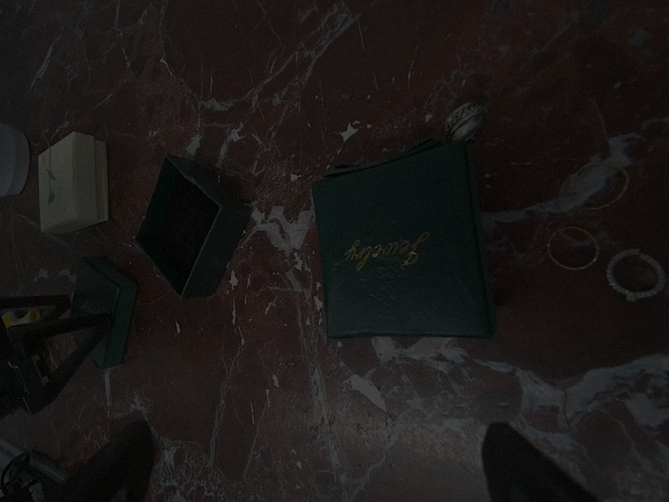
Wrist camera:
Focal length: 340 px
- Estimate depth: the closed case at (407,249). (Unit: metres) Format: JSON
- {"value_m": 0.168}
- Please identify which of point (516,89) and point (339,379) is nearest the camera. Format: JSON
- {"value": "point (516,89)"}
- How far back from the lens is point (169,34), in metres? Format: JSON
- {"value_m": 0.319}
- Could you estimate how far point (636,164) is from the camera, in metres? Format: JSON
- {"value_m": 0.160}
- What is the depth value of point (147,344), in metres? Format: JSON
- {"value_m": 0.330}
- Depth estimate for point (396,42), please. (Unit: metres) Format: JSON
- {"value_m": 0.212}
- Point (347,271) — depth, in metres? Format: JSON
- {"value_m": 0.184}
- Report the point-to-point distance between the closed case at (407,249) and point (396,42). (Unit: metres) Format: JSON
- {"value_m": 0.129}
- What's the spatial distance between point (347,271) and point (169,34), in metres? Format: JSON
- {"value_m": 0.302}
